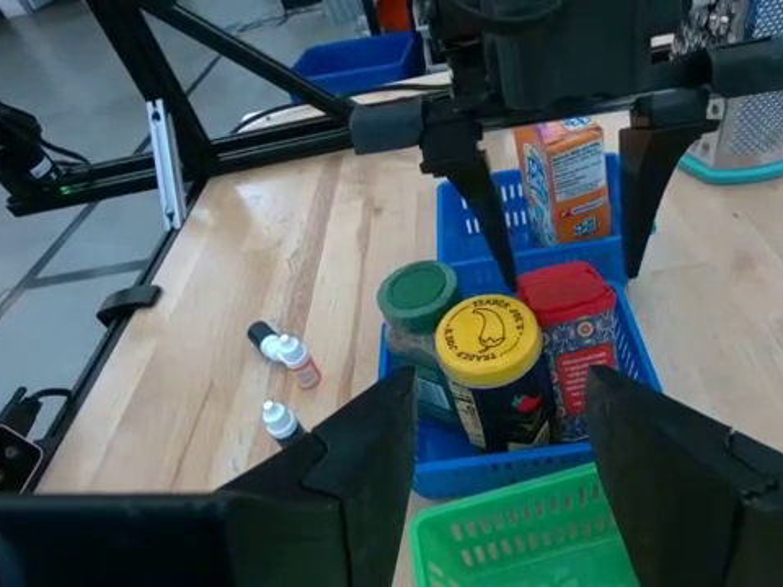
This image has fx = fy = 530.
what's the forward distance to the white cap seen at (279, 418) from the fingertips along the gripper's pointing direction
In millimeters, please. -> I'd say 182 millimeters.
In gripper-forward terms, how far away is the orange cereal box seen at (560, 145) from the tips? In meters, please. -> That'd be 0.248 meters.
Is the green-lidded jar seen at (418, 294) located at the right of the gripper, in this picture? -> No
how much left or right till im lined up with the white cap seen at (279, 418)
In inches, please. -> That's 4.5 inches left.
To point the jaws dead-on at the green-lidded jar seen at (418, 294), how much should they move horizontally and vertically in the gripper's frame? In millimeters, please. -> The gripper should go 26 millimeters left and 38 millimeters down.
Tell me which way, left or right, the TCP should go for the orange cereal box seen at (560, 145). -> Right, no doubt.
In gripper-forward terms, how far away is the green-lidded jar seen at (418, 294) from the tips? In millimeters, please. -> About 163 millimeters.
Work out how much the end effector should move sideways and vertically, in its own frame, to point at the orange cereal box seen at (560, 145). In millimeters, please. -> Move 59 millimeters right and 30 millimeters up.
